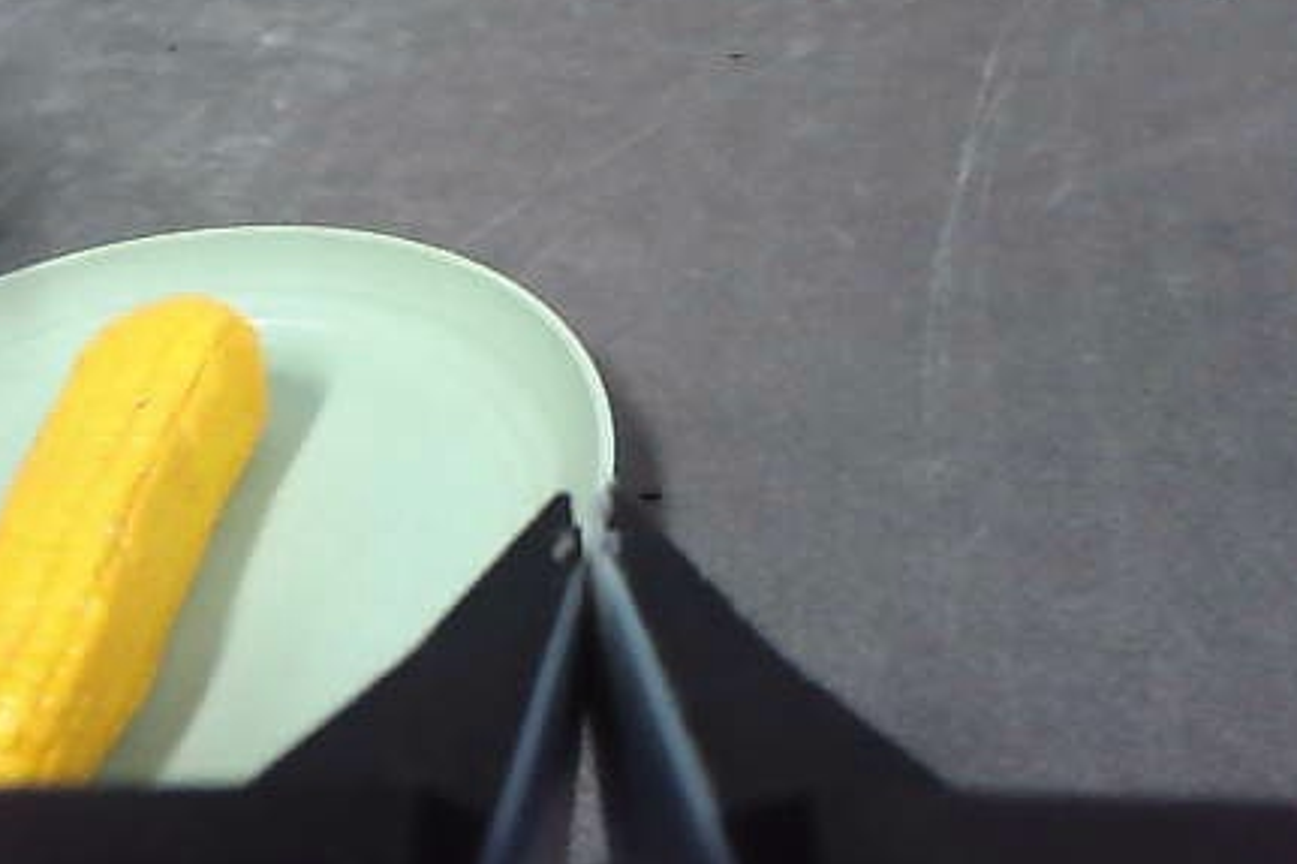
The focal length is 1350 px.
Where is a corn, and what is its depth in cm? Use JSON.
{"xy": [46, 651], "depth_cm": 23.8}
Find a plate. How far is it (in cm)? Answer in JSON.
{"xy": [434, 395], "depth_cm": 34.0}
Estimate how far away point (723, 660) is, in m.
0.095
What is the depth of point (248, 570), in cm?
29.7
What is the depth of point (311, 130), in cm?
48.5
